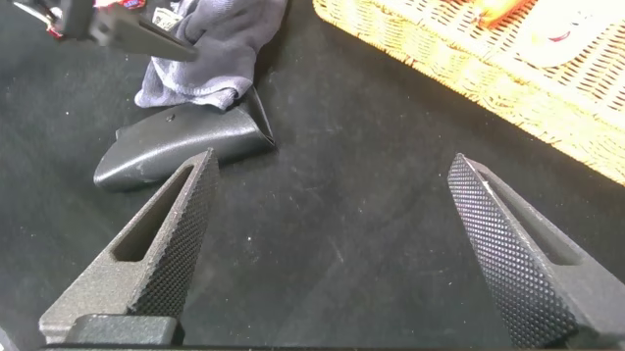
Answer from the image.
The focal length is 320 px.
What's the depth of the case seen at (175,146) in this frame? Round it. Don't use digits.
Answer:
Thirty centimetres.
Looking at this photo, what's the depth of the spot at (472,293)? Round it. Don't use digits.
Answer:
Twenty-six centimetres.
closer to camera: the spot at (481,282) or the spot at (267,75)?
Answer:
The spot at (481,282).
How much extra depth does the spot at (265,17) have over the spot at (398,324)? Round it. Don't use digits.
Answer:
Six centimetres.
Report the depth value at the spot at (371,259). Round it. Don't use digits.
Answer:
Twenty-eight centimetres.
Q: distance between the spot at (481,282) and the spot at (398,324)? Round it. Don't use digits.
Answer:
Seven centimetres.
